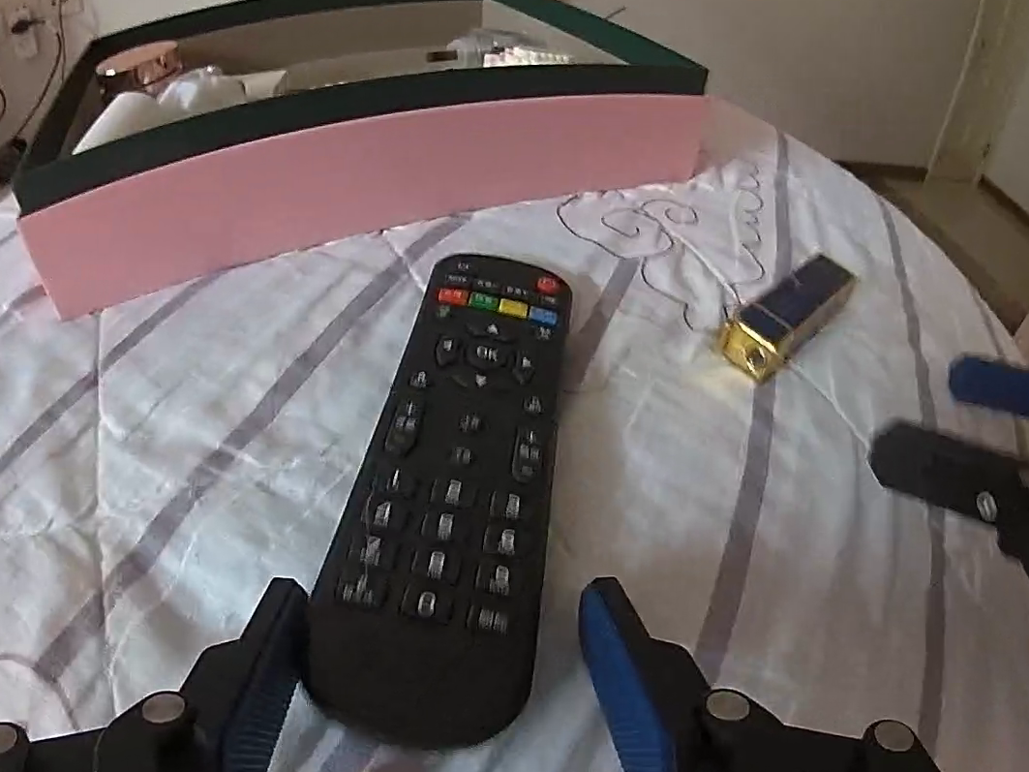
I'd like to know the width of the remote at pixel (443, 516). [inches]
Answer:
1.6
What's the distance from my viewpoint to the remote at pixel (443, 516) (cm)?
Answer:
12.0
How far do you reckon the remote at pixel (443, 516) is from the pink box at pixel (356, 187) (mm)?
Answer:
130
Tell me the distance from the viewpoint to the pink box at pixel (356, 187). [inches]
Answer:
7.6
